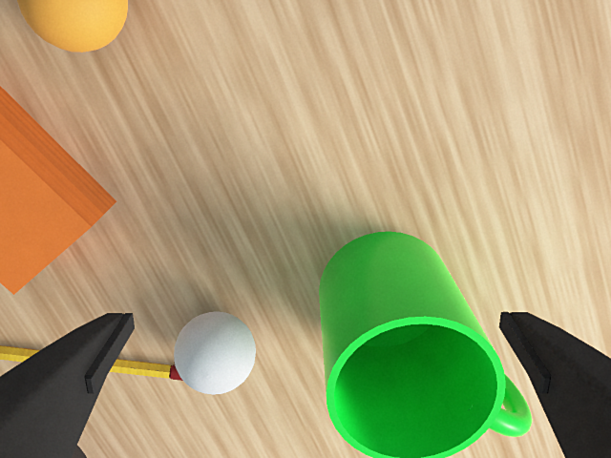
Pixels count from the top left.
Checking: how far is the ball at x=215, y=352 from my camera right now?
Somewhere near 9.9 in.

Checking: how far is the pencil at x=117, y=367 from my camera right now?
Somewhere near 11.3 in.

Checking: how far is the mug at x=410, y=365 from my camera right now?
Somewhere near 10.6 in.

Checking: how far is the surface at x=242, y=169 from my camera right now?
Somewhere near 10.1 in.

